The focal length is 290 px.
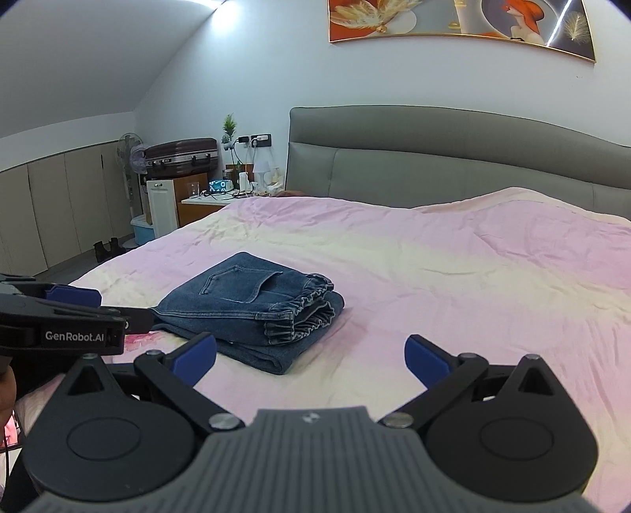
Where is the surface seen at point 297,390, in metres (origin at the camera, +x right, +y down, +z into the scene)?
(-0.023, 0.166, 0.364)

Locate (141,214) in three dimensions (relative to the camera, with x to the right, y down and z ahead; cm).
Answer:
(-178.5, -51.9, 262.9)

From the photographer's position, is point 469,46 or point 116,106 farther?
point 116,106

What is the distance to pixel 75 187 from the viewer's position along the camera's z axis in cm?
210.3

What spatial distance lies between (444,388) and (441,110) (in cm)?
135.1

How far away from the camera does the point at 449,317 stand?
1.628 feet

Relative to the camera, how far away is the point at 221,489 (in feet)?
0.118

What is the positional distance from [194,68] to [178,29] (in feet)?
1.266

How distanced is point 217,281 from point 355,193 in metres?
0.904

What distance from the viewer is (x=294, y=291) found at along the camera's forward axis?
0.503 m

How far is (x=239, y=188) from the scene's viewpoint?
75.66 inches

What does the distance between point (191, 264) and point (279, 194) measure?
2.703 ft

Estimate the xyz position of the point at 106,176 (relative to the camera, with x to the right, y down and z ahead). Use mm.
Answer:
(-2124, -895, 2351)

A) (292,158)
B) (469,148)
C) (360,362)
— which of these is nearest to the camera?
(360,362)

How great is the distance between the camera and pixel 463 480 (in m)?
0.037

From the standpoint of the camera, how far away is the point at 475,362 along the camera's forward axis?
0.081 m

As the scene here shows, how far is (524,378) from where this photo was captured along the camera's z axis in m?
0.067

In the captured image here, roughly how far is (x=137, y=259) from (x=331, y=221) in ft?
2.013

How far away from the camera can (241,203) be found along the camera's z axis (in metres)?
1.112

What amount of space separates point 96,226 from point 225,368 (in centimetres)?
296.9

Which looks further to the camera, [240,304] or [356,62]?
[356,62]

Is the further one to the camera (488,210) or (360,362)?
(488,210)

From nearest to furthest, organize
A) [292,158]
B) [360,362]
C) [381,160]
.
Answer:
[360,362] < [381,160] < [292,158]
